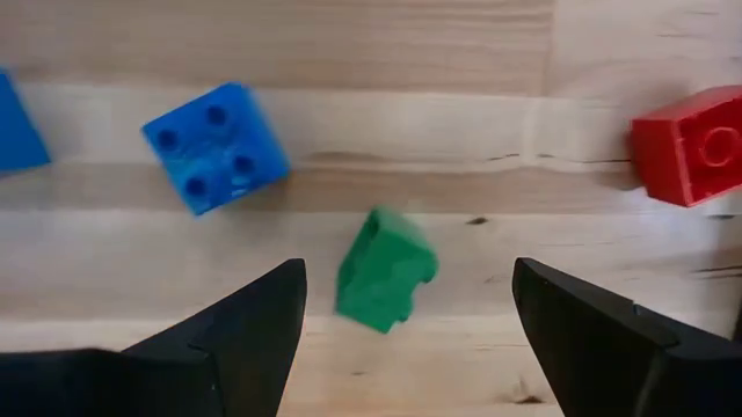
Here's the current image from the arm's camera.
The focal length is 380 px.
(1) Suppose the image is rotated so its right edge becomes the top edge. Would the small green block seen at (385, 269) be below or above the blue block seen at (217, 147)?
Solution: Above.
(2) When shrinking the frame from the left edge only, which survives the crop longest, the blue block seen at (217, 147) or the small green block seen at (385, 269)?
Solution: The small green block.
